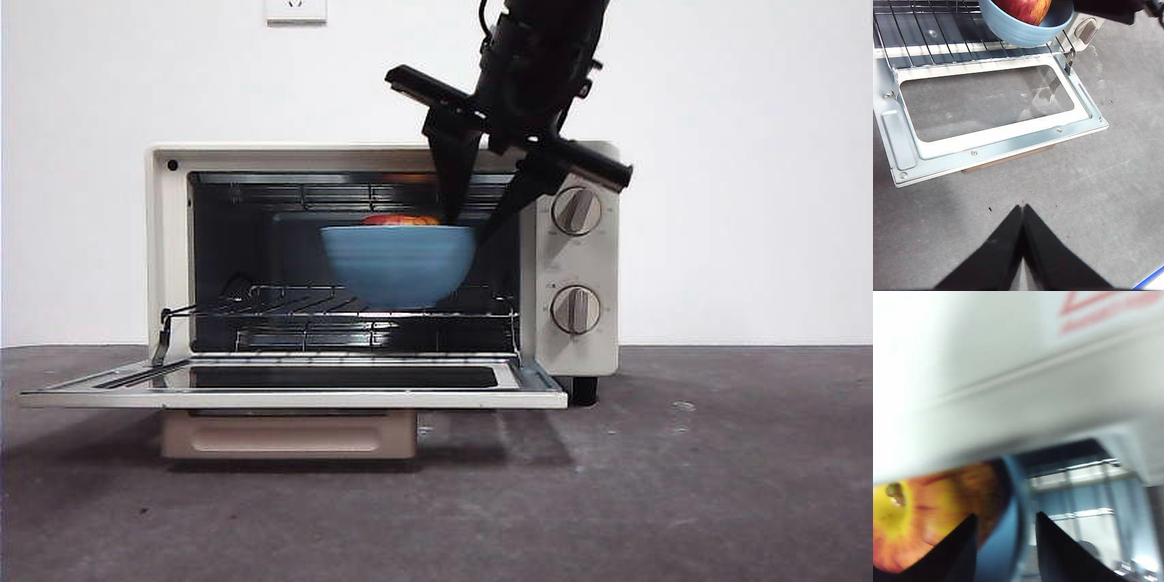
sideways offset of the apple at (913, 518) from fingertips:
Left 40 mm
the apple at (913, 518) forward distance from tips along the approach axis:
6 mm
